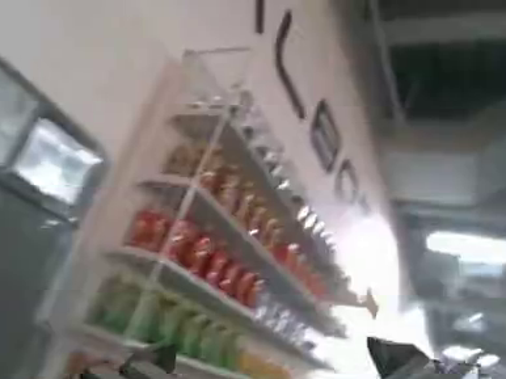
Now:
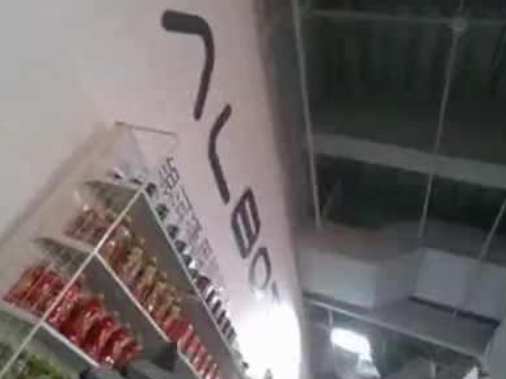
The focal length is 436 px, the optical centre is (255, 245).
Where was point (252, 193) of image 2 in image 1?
[326, 103]
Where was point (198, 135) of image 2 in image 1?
[264, 50]
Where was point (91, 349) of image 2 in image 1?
[210, 278]
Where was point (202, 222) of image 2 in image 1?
[283, 142]
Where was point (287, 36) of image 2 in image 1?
out of view
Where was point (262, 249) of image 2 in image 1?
[345, 162]
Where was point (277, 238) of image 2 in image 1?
[358, 147]
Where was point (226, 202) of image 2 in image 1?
[302, 117]
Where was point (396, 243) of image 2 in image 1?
[493, 127]
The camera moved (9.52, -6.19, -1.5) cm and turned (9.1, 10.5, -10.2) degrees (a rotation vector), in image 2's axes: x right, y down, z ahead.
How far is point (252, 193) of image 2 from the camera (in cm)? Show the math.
In image 1: (326, 103)
Lens distortion: small
Without the rotation = (326, 103) rotated by (-9.1, -10.5, 10.2) degrees = (261, 185)
Shift in x = 261 - 252 = 9 px, too small to triangulate
Depth by eye ~ 369.7 cm
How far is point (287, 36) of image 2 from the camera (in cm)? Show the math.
In image 1: out of view, so can't triangulate
Depth by eye ~ 356.6 cm
